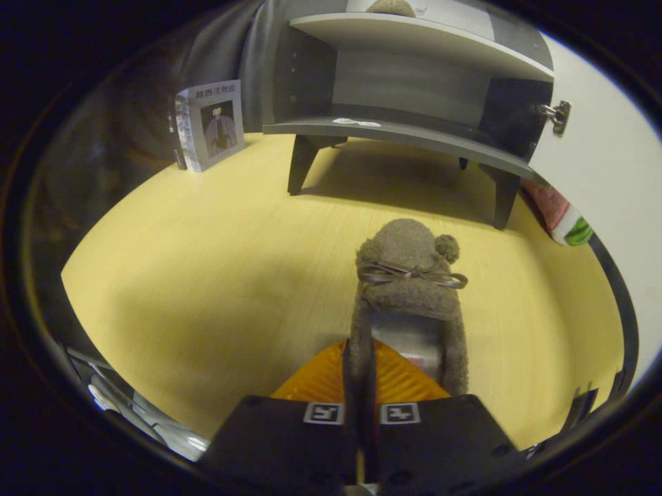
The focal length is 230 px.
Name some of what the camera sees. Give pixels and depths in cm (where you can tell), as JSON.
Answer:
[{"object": "cabinet", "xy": [400, 96], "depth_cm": 38.3}, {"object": "metal hinge", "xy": [558, 116]}, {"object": "table", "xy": [207, 275], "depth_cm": 22.9}, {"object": "slipper", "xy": [410, 275]}, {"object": "book", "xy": [210, 124], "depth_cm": 38.6}]

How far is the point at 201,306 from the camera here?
20.1 cm

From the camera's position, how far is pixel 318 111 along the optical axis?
315 millimetres

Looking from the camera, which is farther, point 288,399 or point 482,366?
point 482,366

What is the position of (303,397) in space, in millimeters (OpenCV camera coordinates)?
(-15, 75, 79)

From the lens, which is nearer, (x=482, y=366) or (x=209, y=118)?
(x=482, y=366)

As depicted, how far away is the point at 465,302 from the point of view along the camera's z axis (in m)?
0.203

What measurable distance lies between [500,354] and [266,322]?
0.779 ft

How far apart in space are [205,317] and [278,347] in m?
0.085

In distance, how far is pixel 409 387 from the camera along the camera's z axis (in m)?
0.080

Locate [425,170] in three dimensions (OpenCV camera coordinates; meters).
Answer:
(0.196, -0.194, 0.427)

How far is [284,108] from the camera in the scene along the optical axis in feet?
0.775

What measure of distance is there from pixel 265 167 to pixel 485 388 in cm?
52.5

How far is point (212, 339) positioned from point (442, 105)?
0.623 m

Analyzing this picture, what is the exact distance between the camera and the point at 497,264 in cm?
24.1

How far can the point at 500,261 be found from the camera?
245mm

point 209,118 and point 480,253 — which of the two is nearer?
point 480,253

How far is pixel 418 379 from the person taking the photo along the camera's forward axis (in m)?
0.085
